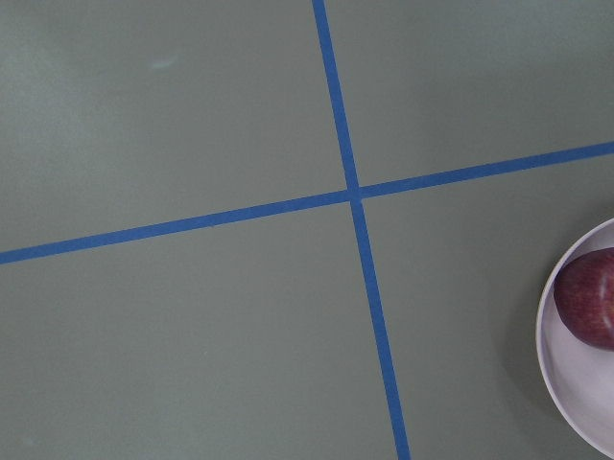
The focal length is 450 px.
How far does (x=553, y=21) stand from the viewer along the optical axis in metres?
0.378

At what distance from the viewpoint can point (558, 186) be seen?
0.371 meters

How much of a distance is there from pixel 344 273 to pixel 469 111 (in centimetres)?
17.3

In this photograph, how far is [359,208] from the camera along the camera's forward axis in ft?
1.229

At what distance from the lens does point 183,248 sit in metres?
0.377

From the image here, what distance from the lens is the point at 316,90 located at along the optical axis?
38.0 cm

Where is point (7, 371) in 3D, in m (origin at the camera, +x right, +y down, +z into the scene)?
(-0.254, 0.119, 0.376)

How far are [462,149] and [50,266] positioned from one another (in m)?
0.364

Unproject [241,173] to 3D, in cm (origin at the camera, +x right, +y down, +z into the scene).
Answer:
(-5.6, -4.9, 37.8)

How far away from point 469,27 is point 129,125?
11.93 inches

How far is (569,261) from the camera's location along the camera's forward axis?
1.152 ft

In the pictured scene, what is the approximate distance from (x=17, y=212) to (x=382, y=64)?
0.337 meters

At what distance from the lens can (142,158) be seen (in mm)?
381

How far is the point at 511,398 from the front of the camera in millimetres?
364

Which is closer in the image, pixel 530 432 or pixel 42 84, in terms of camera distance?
pixel 530 432

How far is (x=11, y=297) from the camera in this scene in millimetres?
378

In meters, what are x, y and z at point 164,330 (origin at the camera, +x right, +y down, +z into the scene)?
(-0.120, 0.083, 0.374)

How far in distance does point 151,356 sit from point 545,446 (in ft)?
1.091

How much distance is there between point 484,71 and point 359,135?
119 mm
